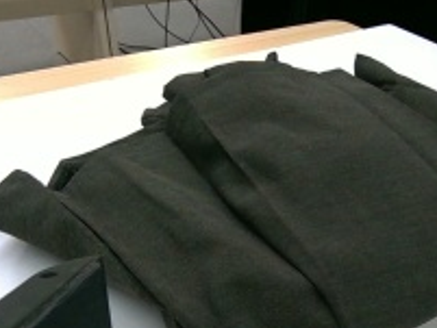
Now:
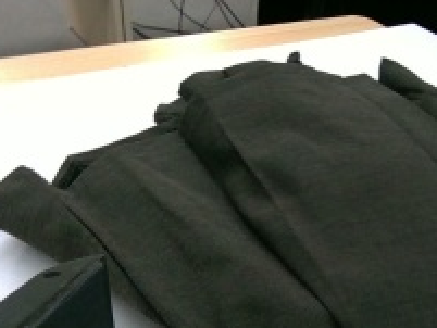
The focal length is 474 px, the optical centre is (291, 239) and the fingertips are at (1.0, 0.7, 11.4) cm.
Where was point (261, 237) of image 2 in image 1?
[247, 222]
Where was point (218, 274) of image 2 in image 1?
[207, 257]
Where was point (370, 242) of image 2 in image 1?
[349, 219]
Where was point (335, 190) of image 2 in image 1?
[314, 173]
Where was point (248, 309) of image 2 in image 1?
[237, 286]
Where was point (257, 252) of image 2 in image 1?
[243, 236]
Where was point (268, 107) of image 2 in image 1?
[248, 102]
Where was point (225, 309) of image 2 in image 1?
[215, 287]
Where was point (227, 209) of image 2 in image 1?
[213, 199]
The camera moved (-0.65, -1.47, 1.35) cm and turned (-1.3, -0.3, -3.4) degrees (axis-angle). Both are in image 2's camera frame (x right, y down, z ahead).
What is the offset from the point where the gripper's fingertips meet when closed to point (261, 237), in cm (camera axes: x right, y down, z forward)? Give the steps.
Match in image 1: (247, 222)
Lens distortion: small
With the camera's turn undone = (247, 222) rotated by (1.3, 0.3, 3.4) degrees = (251, 209)
Disparity in y = 209 - 237 = -28 px
Pixels from centre = 209 - 239 = -30 px
Depth = (focal length * move down - pixels from centre * move ahead) / disparity = (474 * (-1.47) - (-30) * 1.35) / (-28) = (-696.78 - (-40.5)) / (-28) = -656.28 / (-28) = 23.4 cm
Right of the camera = (x - centre x) * depth / focal length = (261 - 291) * 23.4 / 474 = -1.5 cm
Down from the camera = (y - centre y) * depth / focal length = (237 - 239) * 23.4 / 474 = -0.1 cm
Offset = (right, down, depth) - fingertips = (-1.5, -0.1, 23.4) - (1.0, 0.7, 11.4) = (-2.5, -0.8, 12.0) cm
Between the fingers? no
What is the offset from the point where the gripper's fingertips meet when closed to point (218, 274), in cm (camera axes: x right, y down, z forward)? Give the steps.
Match in image 1: (207, 257)
Lens distortion: small
With the camera's turn undone = (207, 257) rotated by (1.3, 0.3, 3.4) degrees = (209, 241)
Disparity in y = 241 - 274 = -33 px
Pixels from centre = 241 - 239 = 2 px
Depth = (focal length * move down - pixels from centre * move ahead) / disparity = (474 * (-1.47) - 2 * 1.35) / (-33) = (-696.78 - 2.7) / (-33) = -699.48 / (-33) = 21.2 cm
Right of the camera = (x - centre x) * depth / focal length = (218 - 291) * 21.2 / 474 = -3.3 cm
Down from the camera = (y - centre y) * depth / focal length = (274 - 239) * 21.2 / 474 = 1.6 cm
Offset = (right, down, depth) - fingertips = (-3.3, 1.6, 21.2) - (1.0, 0.7, 11.4) = (-4.3, 0.9, 9.8) cm
Between the fingers? no
